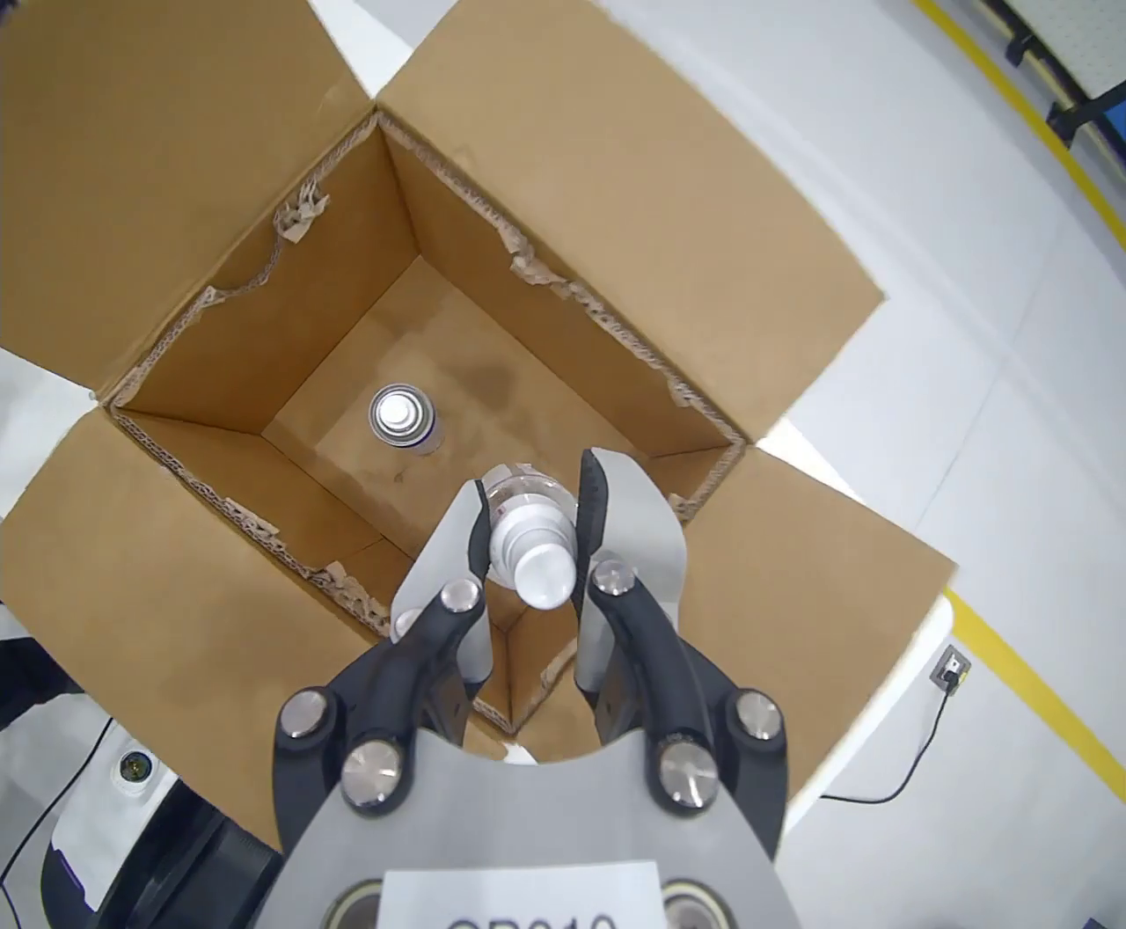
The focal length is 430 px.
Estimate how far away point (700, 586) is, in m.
0.26
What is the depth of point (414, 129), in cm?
23.9
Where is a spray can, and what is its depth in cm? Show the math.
Location: (400, 414)
Edges: (398, 447), (416, 388)
Apparent size = sqrt((416 - 398)^2 + (447 - 388)^2) = 62 px
True size: about 4.3 cm
Depth = focal length * true size / apparent size = 430 * 4.3 / 62 = 29.8 cm
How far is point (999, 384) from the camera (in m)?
1.25
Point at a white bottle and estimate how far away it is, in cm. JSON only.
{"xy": [522, 550], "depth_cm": 9.3}
